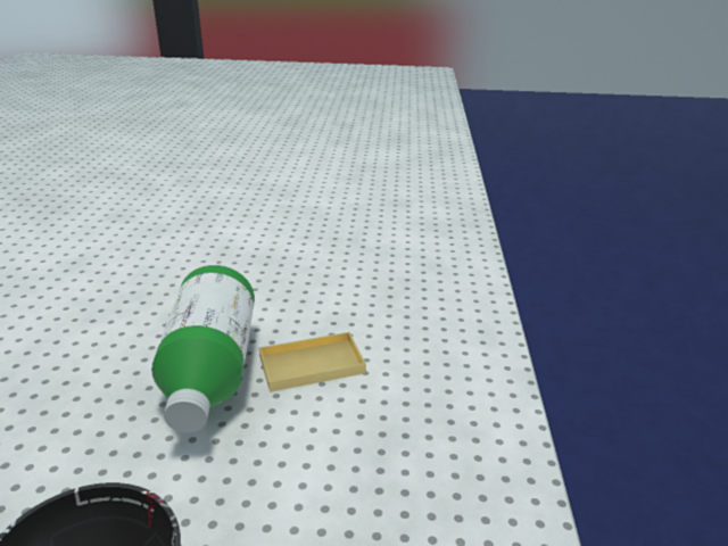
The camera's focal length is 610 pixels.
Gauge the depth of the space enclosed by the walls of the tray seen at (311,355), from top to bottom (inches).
roughly 0.3 inches
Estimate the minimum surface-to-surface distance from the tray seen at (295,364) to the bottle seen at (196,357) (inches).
roughly 0.5 inches
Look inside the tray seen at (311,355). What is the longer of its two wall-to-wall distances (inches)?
roughly 3.2 inches
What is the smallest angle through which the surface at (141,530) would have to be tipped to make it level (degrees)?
roughly 57°
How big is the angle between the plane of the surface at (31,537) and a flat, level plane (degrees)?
roughly 66°
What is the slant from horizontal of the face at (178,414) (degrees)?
roughly 90°
